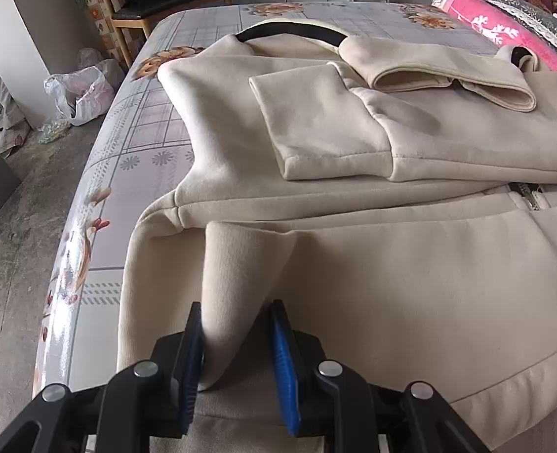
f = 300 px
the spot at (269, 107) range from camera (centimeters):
20
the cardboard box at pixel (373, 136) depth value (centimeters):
Cardboard box not found
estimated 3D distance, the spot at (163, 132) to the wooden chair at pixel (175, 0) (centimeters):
97
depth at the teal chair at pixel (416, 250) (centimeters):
Not in view
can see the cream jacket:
Y
